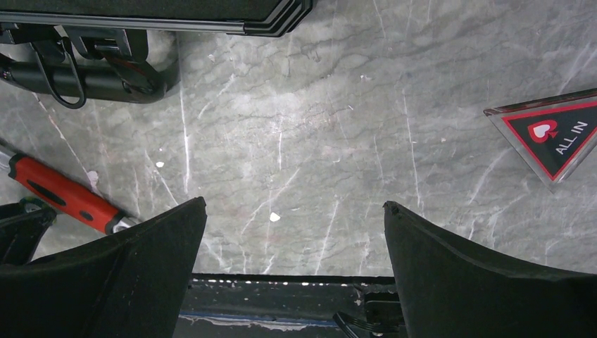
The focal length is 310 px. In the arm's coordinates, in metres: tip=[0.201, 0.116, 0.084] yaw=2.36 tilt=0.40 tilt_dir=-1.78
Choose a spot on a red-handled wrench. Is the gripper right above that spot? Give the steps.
Red-handled wrench: at (60, 191)
Going straight down, the gripper lands at: (321, 139)
Error right in the picture ≈ -0.239 m
Error up in the picture ≈ -0.068 m
Picture right, in the arm's axes = (cos(yaw), sin(yaw)) = (cos(2.36), sin(2.36)) = (-0.710, 0.704)
Picture up, in the arm's axes = (-sin(yaw), cos(yaw)) = (-0.704, -0.710)
Move = error right · picture right + error up · picture up = -0.239 · (-0.710, 0.704) + (-0.068) · (-0.704, -0.710) = (0.218, -0.120) m
Target = tip + move = (0.201, 0.116) + (0.218, -0.120) = (0.419, -0.004) m
Length of the move = √(0.218² + (-0.120)²) = 0.249 m
Lined up (within 0.02 m)? 0.249 ≥ 0.02, so no
